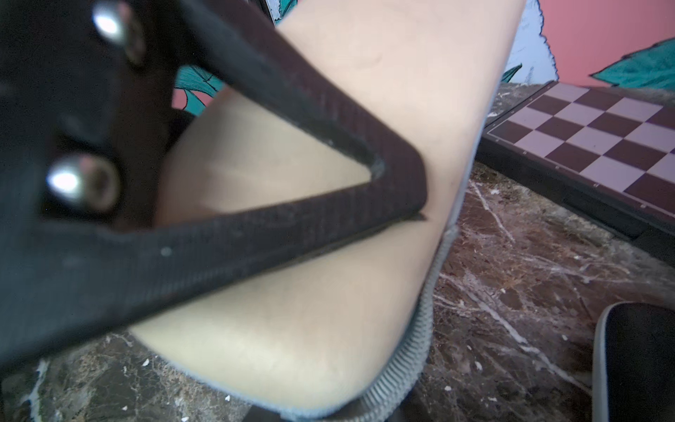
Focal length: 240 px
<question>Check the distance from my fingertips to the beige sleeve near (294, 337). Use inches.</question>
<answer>2.2 in</answer>
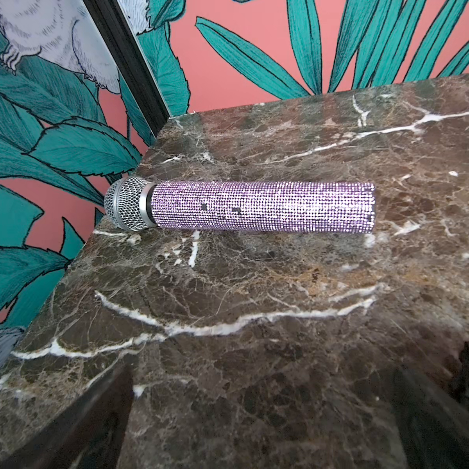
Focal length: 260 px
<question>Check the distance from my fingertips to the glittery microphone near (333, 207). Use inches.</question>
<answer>5.0 in</answer>
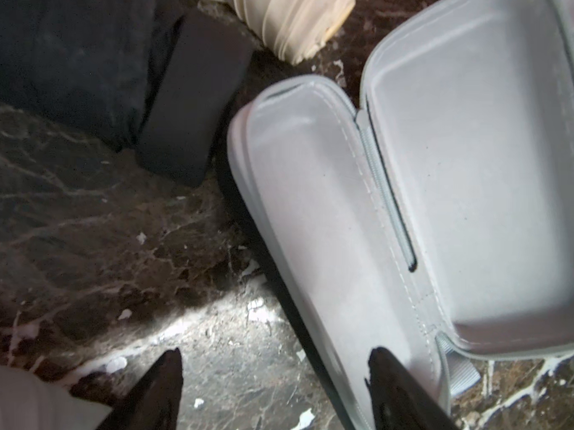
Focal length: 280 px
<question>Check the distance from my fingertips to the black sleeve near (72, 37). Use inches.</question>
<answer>4.2 in</answer>
